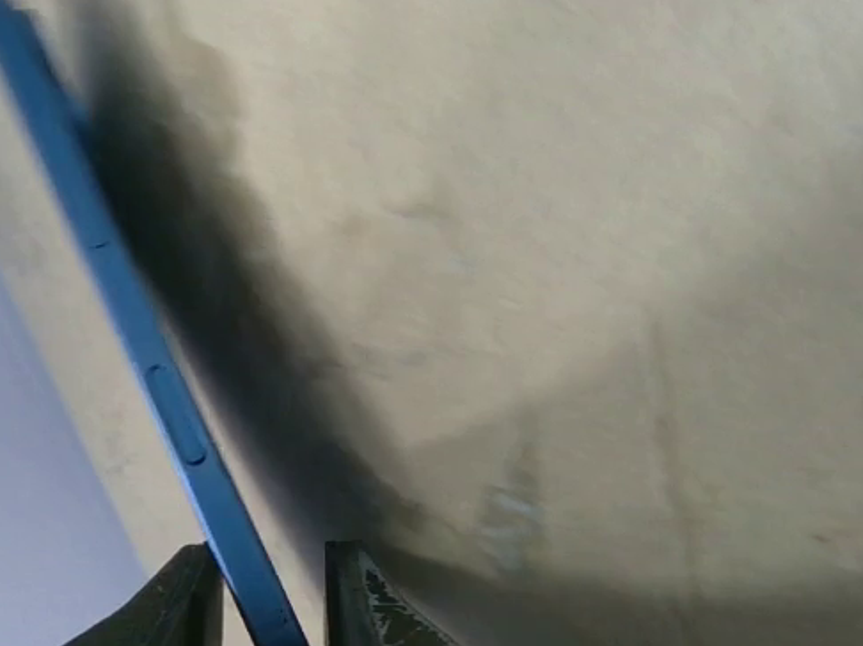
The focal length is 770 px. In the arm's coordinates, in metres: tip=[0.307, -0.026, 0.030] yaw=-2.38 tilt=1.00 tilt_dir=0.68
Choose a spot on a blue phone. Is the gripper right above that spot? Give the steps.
Blue phone: at (50, 116)
Where the gripper would land: (343, 523)
Gap right in the image: about -0.062 m
Gap up in the image: about 0.066 m
Image right, in the arm's axes = (cos(yaw), sin(yaw)) = (cos(-2.38), sin(-2.38)) = (-0.724, -0.690)
Image up, in the arm's axes = (-sin(yaw), cos(yaw)) = (0.690, -0.724)
Move = gap right * image right + gap up * image up = -0.062 * (-0.724, -0.690) + 0.066 * (0.690, -0.724) = (0.090, -0.005) m
Target = tip + move = (0.307, -0.026) + (0.090, -0.005) = (0.397, -0.031) m
Length of the move = sqrt(0.090^2 + (-0.005)^2) = 0.090 m
Lined up (within 0.02 m)? 0.090 >= 0.02, so no
